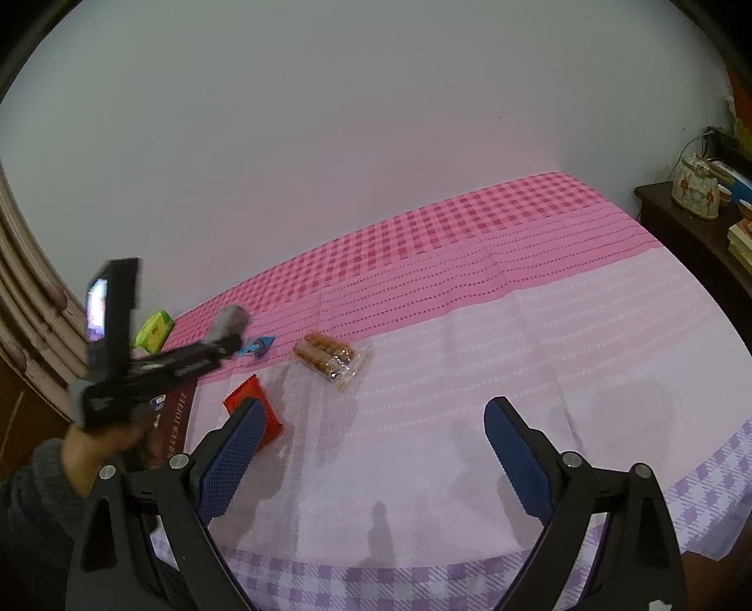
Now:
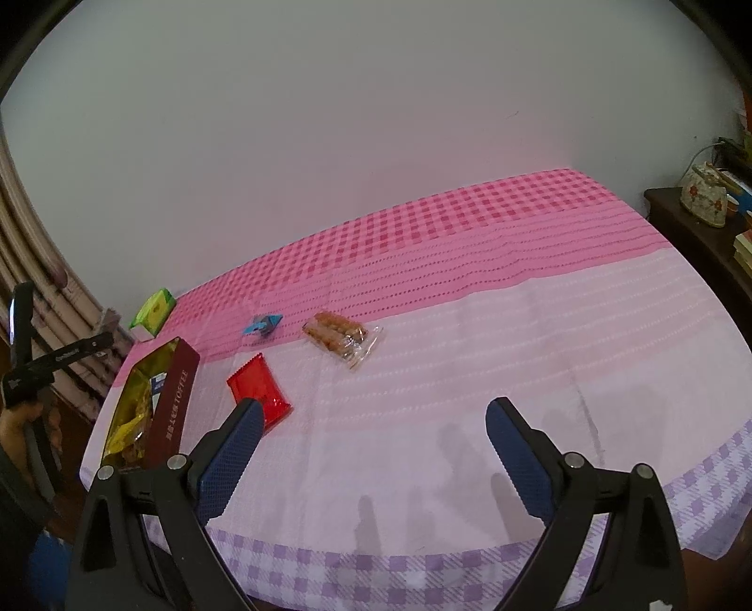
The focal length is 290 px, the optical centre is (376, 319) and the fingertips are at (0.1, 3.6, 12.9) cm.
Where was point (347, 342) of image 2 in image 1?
[334, 363]
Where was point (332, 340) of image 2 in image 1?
[321, 360]
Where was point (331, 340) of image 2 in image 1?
[320, 361]
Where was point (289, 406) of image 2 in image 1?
[282, 426]
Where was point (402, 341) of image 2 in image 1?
[388, 360]
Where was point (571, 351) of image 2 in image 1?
[557, 361]
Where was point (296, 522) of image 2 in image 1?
[292, 537]
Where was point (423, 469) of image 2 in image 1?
[411, 483]
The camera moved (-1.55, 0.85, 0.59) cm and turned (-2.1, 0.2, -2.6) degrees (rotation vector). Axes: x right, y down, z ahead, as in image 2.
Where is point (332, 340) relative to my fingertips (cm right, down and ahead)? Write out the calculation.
In image 1: (321, 360)
Lens distortion: too large to triangulate
Depth ≈ 30.8 cm
Right of the camera = (x - centre x) · depth / focal length = (332 - 376) · 30.8 / 290 = -4.7 cm
Down from the camera = (y - centre y) · depth / focal length = (340 - 319) · 30.8 / 290 = 2.2 cm
Offset = (right, down, depth) - fingertips = (-4.7, 2.2, 30.8) - (0.1, 3.6, 12.9) = (-4.8, -1.4, 17.9) cm
Would closing now pinch that exact spot? no
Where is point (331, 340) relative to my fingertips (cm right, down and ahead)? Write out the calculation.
In image 1: (320, 361)
Lens distortion: too large to triangulate
Depth ≈ 30.8 cm
Right of the camera = (x - centre x) · depth / focal length = (331 - 376) · 30.8 / 290 = -4.8 cm
Down from the camera = (y - centre y) · depth / focal length = (340 - 319) · 30.8 / 290 = 2.2 cm
Offset = (right, down, depth) - fingertips = (-4.8, 2.2, 30.8) - (0.1, 3.6, 12.9) = (-4.9, -1.4, 17.9) cm
Would closing now pinch that exact spot? no
